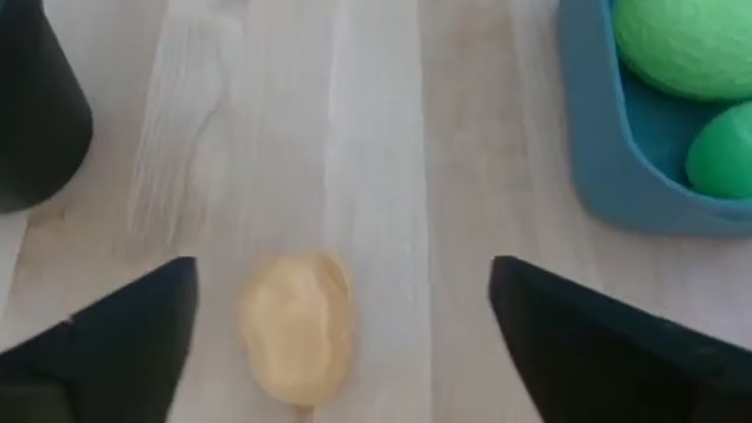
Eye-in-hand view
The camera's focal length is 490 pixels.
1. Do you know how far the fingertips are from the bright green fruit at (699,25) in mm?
192 mm.
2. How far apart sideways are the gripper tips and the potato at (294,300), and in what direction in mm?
14 mm left.
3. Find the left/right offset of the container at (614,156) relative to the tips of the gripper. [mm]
105 mm right.
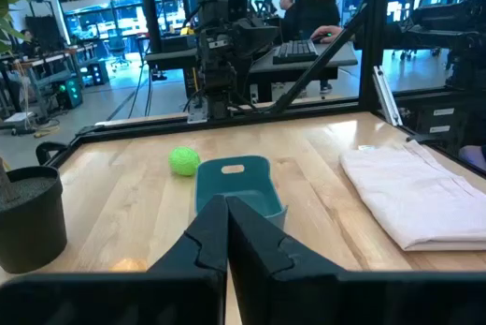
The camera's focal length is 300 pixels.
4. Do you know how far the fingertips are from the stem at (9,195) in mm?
353 mm.
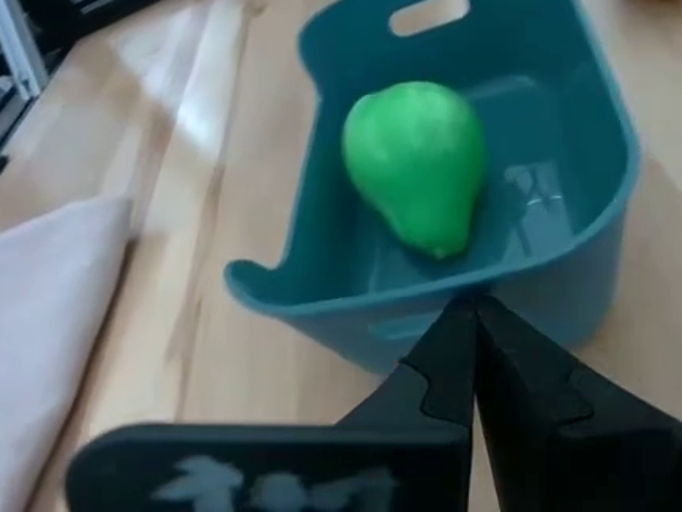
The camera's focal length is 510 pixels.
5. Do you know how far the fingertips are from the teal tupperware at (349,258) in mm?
87 mm.
